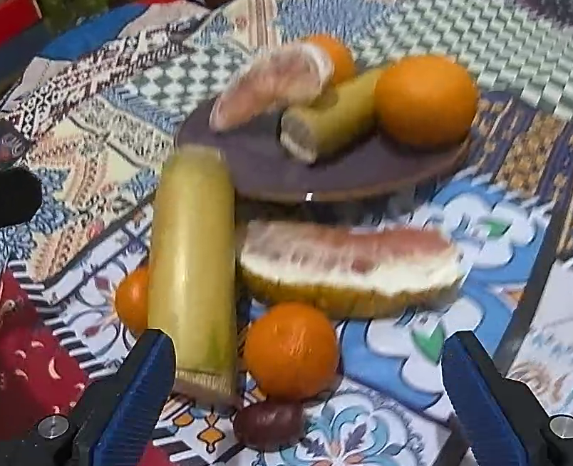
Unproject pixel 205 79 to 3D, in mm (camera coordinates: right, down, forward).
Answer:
(-74, -139, 380)

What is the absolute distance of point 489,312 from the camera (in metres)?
0.175

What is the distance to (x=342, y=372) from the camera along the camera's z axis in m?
0.171

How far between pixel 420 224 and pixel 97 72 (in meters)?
0.375

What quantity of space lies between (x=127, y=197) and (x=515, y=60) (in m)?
0.343

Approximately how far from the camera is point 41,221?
26.1cm

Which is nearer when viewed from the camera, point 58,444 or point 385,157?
point 58,444

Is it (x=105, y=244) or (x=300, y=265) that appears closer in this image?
(x=300, y=265)

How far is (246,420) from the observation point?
6.07 inches

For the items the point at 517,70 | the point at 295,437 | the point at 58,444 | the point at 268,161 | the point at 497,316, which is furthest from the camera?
the point at 517,70

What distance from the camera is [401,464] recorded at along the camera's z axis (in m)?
0.141

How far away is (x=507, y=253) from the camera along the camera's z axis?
0.196m

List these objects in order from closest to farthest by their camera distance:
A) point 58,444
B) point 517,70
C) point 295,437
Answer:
point 58,444
point 295,437
point 517,70

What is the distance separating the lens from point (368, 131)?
28.5cm

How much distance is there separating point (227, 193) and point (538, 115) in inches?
9.24

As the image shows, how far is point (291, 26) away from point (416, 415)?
0.414 metres

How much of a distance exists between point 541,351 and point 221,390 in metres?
0.131

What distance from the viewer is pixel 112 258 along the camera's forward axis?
243mm

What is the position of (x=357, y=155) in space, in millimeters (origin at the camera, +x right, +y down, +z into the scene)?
(44, -48, 270)

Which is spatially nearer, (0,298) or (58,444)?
(58,444)

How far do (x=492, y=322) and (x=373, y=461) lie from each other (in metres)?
0.077

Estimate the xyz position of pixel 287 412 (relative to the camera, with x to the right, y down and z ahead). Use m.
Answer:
(0.000, 0.066, 0.153)

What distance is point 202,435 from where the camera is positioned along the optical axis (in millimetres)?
159
